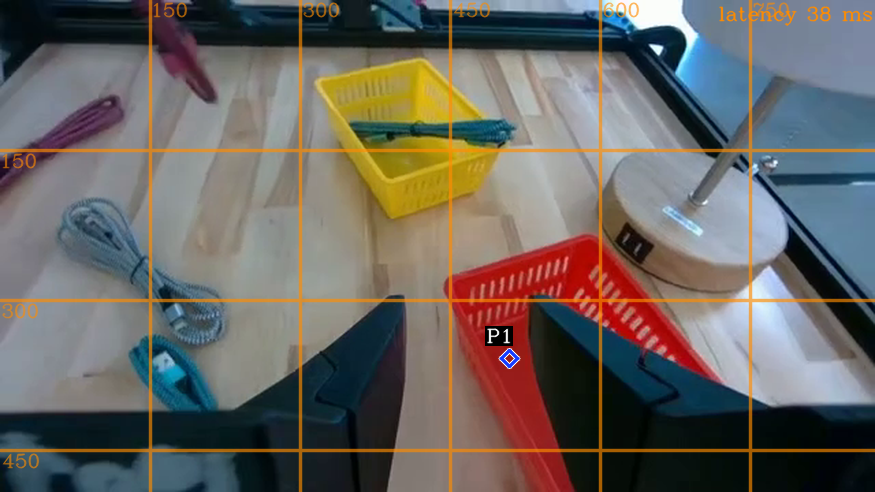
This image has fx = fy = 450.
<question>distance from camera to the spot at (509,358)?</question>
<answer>290 mm</answer>
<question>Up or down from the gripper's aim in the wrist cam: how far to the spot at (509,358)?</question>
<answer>117 mm down</answer>
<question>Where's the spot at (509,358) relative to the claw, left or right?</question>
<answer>right</answer>
